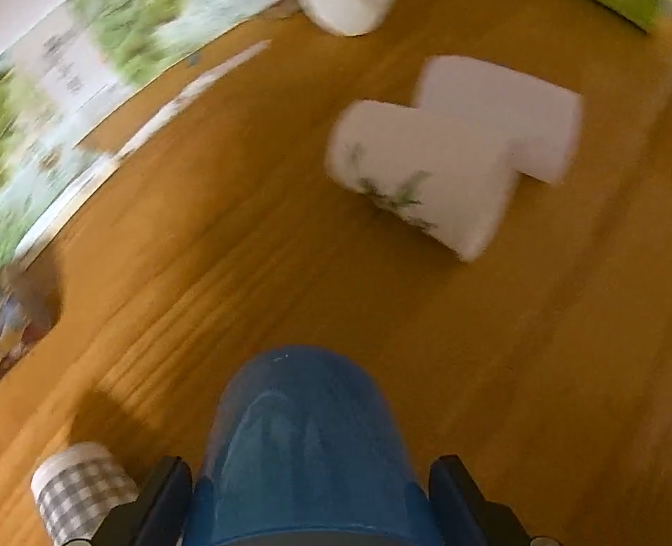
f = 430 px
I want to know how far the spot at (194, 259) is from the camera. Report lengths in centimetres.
about 25.3 cm

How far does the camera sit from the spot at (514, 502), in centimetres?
about 18.4 cm

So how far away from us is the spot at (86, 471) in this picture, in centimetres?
about 17.3 cm

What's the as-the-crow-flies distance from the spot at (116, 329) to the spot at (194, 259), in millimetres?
about 66 mm

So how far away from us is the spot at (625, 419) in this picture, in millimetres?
about 193 mm

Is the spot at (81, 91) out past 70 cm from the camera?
no

